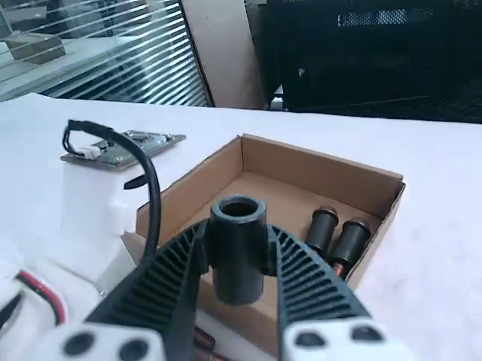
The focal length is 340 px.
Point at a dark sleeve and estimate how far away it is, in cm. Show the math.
Location: (237, 255)
Endpoints: (228, 196), (252, 303)
Apparent size = √((252 - 228)² + (303 - 196)²) = 110 px
True size ≈ 4.1 cm
Distance = focal length · true size / apparent size = 340 · 4.1 / 110 = 12.7 cm
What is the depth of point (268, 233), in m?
0.12
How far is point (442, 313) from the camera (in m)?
0.22
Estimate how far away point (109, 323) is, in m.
0.08
